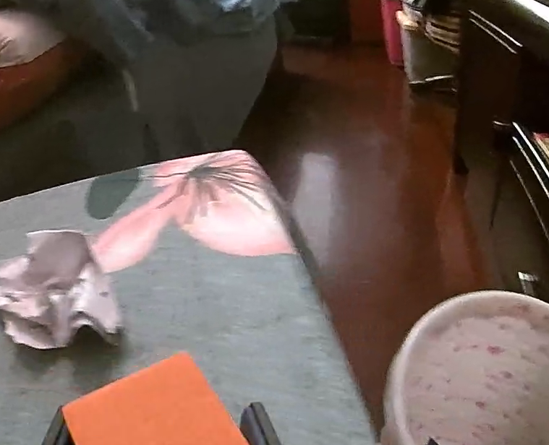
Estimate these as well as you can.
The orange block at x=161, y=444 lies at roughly 0.083 metres from the camera.
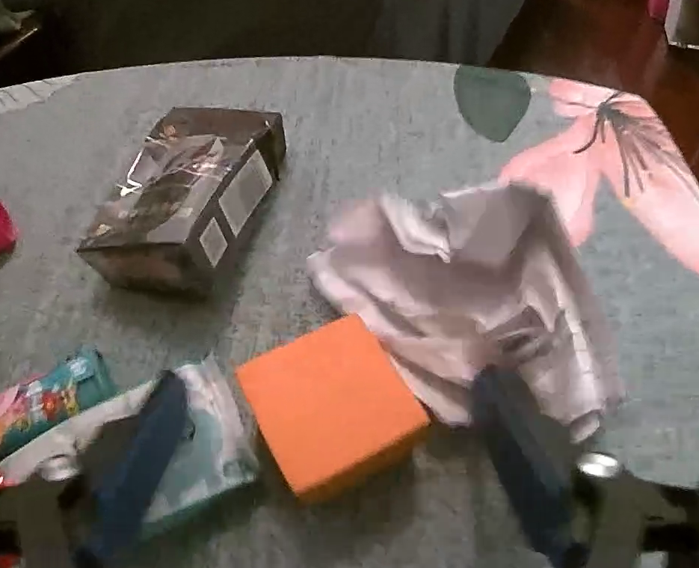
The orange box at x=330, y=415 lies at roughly 0.101 metres from the camera.
